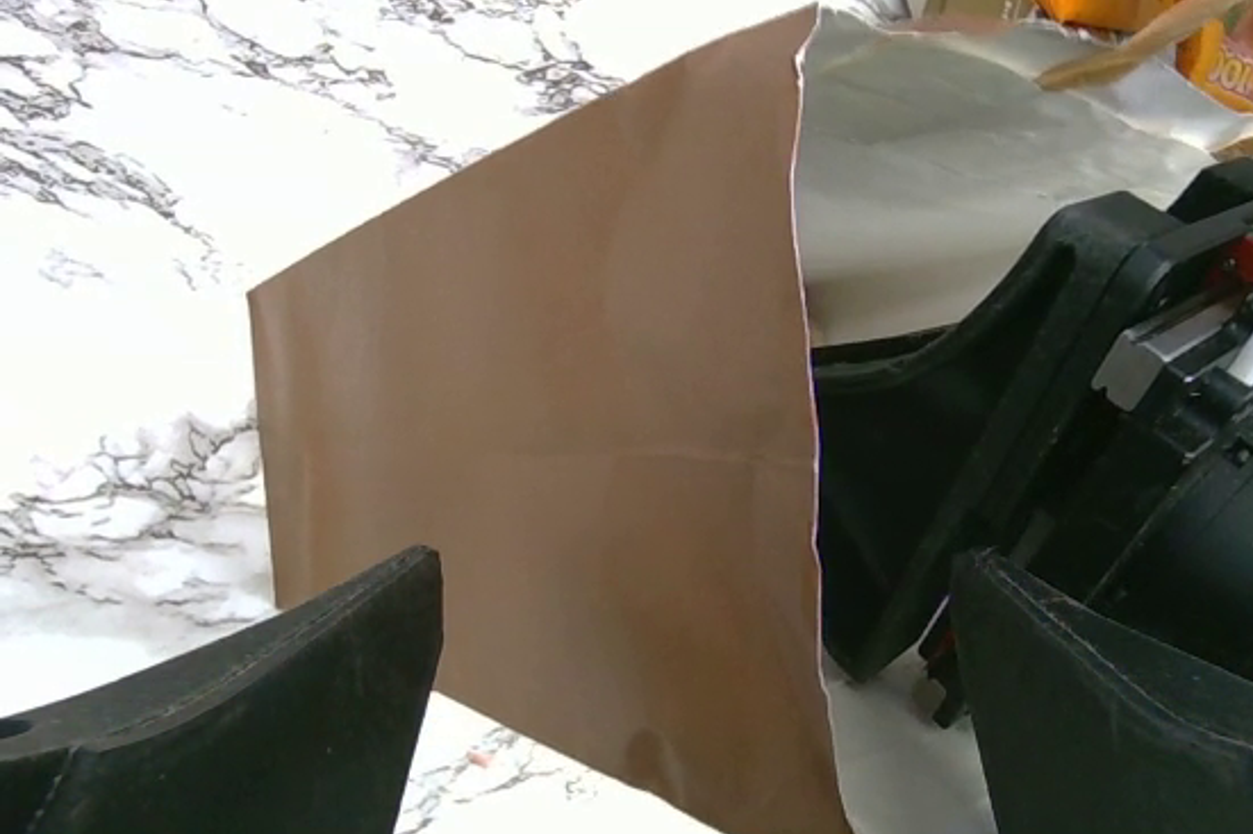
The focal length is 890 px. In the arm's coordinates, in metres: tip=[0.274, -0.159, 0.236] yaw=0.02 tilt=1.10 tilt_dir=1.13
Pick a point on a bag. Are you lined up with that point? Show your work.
Bag: pixel (537, 376)
Where the gripper would land if it went straight down: (307, 532)
Offset right in the picture ≈ -0.012 m (as if seen from straight overhead; perspective puts the point's pixel right of the landing spot)
Offset up in the picture ≈ 0.034 m
Picture right, in the arm's axes = (cos(yaw), sin(yaw)) = (cos(0.02), sin(0.02)) = (1.000, 0.020)
Picture up, in the arm's axes = (-sin(yaw), cos(yaw)) = (-0.020, 1.000)
Move = offset right × picture right + offset up × picture up = -0.012 × (1.000, 0.020) + 0.034 × (-0.020, 1.000) = (-0.013, 0.034) m
New position = tip + move = (0.274, -0.159) + (-0.013, 0.034) = (0.261, -0.125) m
Length of the move = √((-0.013)² + 0.034²) = 0.036 m
Lined up (within 0.02 m)? 0.036 ≥ 0.02, so no
